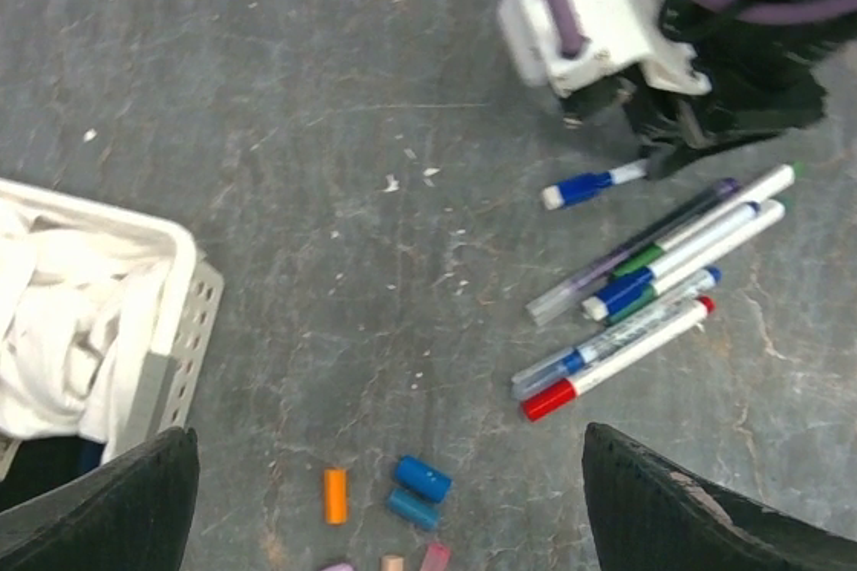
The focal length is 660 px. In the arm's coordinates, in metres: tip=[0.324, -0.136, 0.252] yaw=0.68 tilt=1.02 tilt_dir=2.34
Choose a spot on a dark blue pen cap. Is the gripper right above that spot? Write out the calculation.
Dark blue pen cap: pixel (420, 478)
Going straight down, the gripper lands at: (450, 442)
Gap right in the picture ≈ -0.016 m
Gap up in the picture ≈ -0.020 m
Picture right, in the arm's axes = (cos(yaw), sin(yaw)) = (cos(0.68), sin(0.68)) = (0.778, 0.629)
Picture up, in the arm's axes = (-sin(yaw), cos(yaw)) = (-0.629, 0.778)
Move = gap right * picture right + gap up * picture up = -0.016 * (0.778, 0.629) + (-0.020) * (-0.629, 0.778) = (0.000, -0.026) m
Target = tip + move = (0.324, -0.136) + (0.000, -0.026) = (0.324, -0.162) m
Distance to move = sqrt(0.000^2 + (-0.026)^2) = 0.026 m
Lined up (within 0.02 m)? 0.026 >= 0.02, so no
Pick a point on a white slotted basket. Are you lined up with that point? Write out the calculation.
White slotted basket: pixel (193, 287)
Going straight down, the gripper lands at: (450, 442)
Gap right in the picture ≈ -0.133 m
Gap up in the picture ≈ 0.084 m
Picture right, in the arm's axes = (cos(yaw), sin(yaw)) = (cos(0.68), sin(0.68)) = (0.778, 0.629)
Picture up, in the arm's axes = (-sin(yaw), cos(yaw)) = (-0.629, 0.778)
Move = gap right * picture right + gap up * picture up = -0.133 * (0.778, 0.629) + 0.084 * (-0.629, 0.778) = (-0.156, -0.018) m
Target = tip + move = (0.324, -0.136) + (-0.156, -0.018) = (0.168, -0.154) m
Distance to move = sqrt((-0.156)^2 + (-0.018)^2) = 0.157 m
Lined up (within 0.02 m)? 0.157 >= 0.02, so no
